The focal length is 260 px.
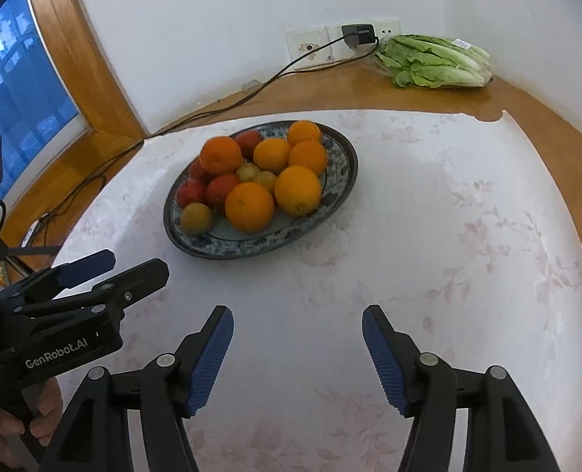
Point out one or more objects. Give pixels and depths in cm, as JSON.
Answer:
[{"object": "bagged lettuce", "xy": [435, 65], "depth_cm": 28.4}, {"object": "blue-patterned plate", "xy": [224, 248], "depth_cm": 18.0}]

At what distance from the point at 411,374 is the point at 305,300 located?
0.299ft

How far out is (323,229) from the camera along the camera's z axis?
182 millimetres

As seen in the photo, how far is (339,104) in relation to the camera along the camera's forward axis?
31.5 centimetres

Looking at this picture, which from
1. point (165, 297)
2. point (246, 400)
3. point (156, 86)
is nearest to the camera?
point (246, 400)

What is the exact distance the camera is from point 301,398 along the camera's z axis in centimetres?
11.7

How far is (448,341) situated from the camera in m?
0.112

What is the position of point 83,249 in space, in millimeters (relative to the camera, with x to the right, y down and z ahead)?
(-274, 15, 252)

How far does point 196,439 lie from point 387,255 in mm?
170

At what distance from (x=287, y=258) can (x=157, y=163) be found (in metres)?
0.279

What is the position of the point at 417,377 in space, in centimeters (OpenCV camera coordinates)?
(4.0, 4.5, 6.4)

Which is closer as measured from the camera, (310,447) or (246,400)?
(310,447)

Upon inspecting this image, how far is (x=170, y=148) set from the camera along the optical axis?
352mm

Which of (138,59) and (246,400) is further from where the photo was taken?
(138,59)

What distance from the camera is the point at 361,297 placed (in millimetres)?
144

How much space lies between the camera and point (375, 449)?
0.089 m

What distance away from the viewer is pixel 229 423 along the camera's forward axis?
0.114m

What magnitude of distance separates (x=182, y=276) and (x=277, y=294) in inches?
3.20
